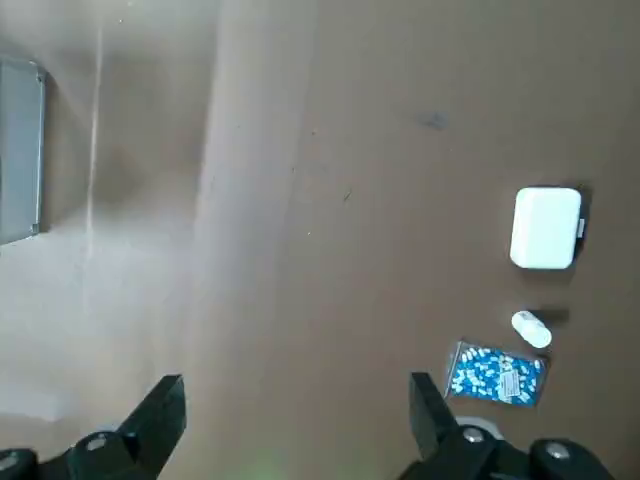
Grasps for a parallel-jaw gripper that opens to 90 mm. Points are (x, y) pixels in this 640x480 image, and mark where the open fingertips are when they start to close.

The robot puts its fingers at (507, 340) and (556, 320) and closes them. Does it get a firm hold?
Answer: Yes

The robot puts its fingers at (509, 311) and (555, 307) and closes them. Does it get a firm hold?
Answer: No

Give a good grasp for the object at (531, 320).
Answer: [[516, 340], [544, 315]]

